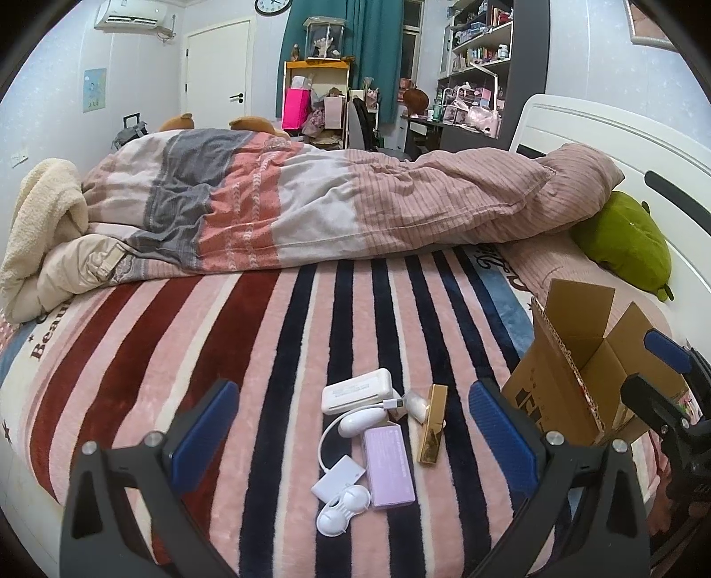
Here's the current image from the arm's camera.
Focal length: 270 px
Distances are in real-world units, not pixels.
Operator: what is distance between the point at x=545, y=214 and the point at x=459, y=215
Use a full sentence.
Robot: The actual distance between the point at x=545, y=214 and the point at x=459, y=215 is close to 0.224 metres.
Operator: what is distance between the point at x=333, y=350 and the point at x=171, y=441
Use a full sentence.
Robot: The actual distance between the point at x=333, y=350 and the point at x=171, y=441 is close to 0.305 metres.
Operator: what is distance between the point at x=581, y=303 and the point at x=548, y=300
Use a full sentence.
Robot: The actual distance between the point at x=581, y=303 and the point at x=548, y=300 is close to 0.058 metres.
